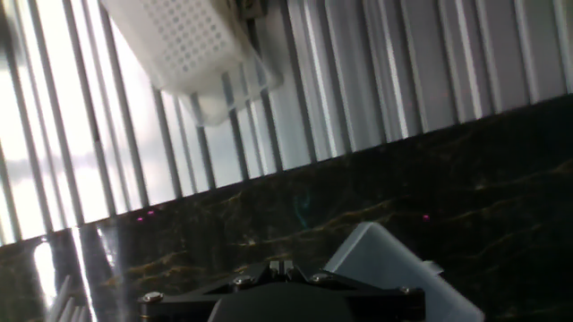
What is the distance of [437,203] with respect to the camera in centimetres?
44.2

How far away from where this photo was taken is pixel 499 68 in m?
0.430

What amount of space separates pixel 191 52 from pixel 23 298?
355mm

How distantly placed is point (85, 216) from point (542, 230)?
0.507 metres

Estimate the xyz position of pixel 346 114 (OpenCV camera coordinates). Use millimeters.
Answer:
(62, -47, 444)

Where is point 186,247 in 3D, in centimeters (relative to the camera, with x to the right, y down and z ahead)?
(-11.7, 10.3, 46.2)

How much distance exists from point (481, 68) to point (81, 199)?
465mm

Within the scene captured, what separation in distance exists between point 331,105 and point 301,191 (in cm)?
10.2

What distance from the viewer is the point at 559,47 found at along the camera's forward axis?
424 millimetres

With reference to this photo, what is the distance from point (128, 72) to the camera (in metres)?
0.457

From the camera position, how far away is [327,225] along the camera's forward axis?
0.451 meters

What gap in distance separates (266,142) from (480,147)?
0.231 metres

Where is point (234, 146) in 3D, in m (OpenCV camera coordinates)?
(-0.062, -0.012, 0.453)

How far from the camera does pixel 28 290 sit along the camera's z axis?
47.5 cm

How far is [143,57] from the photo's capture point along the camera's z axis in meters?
0.390

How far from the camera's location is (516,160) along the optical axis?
0.433 metres

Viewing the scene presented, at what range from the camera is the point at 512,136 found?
0.432 meters

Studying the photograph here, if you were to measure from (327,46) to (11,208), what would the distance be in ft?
1.341
